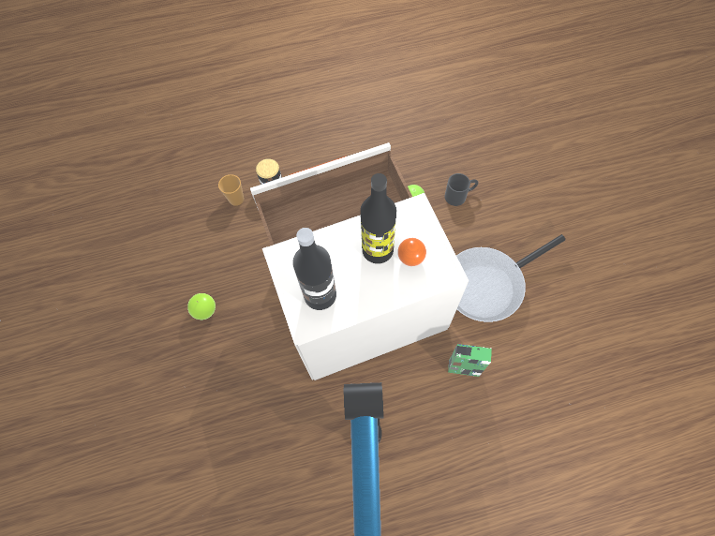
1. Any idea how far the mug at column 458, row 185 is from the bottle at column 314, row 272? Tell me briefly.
It comes to 0.86 m.
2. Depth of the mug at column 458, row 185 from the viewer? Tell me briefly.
I'd estimate 1.74 m.
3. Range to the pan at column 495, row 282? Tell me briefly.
I'd say 1.62 m.
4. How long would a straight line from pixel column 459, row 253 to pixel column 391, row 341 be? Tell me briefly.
Roughly 0.37 m in a straight line.
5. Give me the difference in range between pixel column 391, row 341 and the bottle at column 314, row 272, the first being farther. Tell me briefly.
0.41 m behind.
